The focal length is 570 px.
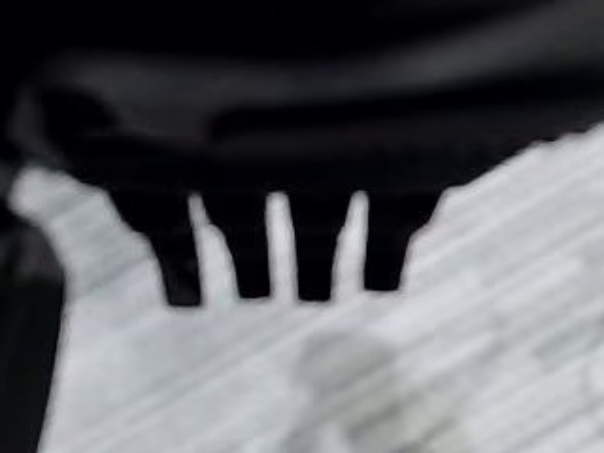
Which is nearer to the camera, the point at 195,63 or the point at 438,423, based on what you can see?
the point at 195,63

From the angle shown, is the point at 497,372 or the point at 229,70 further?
the point at 497,372

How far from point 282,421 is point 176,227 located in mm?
508

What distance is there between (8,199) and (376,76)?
5.2 cm

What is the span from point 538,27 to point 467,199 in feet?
1.986

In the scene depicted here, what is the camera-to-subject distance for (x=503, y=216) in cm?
63.0

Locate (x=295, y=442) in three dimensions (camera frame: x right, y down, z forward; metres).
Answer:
(-0.008, 0.231, 0.581)

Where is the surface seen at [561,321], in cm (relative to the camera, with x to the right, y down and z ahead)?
(27.6, 10.2, 59.3)

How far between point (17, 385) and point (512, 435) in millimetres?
588

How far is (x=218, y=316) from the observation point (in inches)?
24.59

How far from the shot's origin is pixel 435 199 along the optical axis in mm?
118

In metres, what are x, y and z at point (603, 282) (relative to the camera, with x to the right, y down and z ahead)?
(0.320, 0.060, 0.598)

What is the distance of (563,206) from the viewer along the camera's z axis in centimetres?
62.5

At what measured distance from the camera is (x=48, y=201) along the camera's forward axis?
2.244 feet

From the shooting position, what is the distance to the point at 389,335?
1.996 ft

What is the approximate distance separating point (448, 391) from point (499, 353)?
0.068m

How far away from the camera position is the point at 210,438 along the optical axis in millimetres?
591

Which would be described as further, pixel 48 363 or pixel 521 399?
pixel 521 399

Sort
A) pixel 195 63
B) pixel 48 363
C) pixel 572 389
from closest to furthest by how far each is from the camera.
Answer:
1. pixel 195 63
2. pixel 48 363
3. pixel 572 389

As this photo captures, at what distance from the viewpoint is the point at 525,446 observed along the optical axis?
0.566m

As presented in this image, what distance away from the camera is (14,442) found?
0.280 ft

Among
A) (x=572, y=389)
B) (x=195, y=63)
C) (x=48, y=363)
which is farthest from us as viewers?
(x=572, y=389)

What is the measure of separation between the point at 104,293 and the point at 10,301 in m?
0.604
